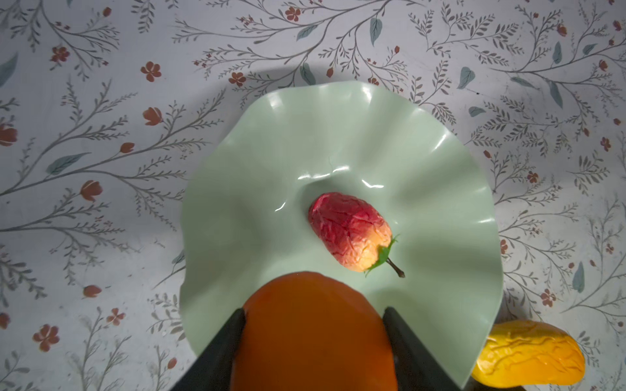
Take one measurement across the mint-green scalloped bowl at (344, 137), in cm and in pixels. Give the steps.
Physical span ≈ 23.0 cm
Edge pixels: (182, 206), (498, 244)
Span in pixels = √((498 − 182)² + (244 − 206)²) = 318 px
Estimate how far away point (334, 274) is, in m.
0.201
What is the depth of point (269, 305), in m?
0.086
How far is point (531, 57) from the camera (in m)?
0.276
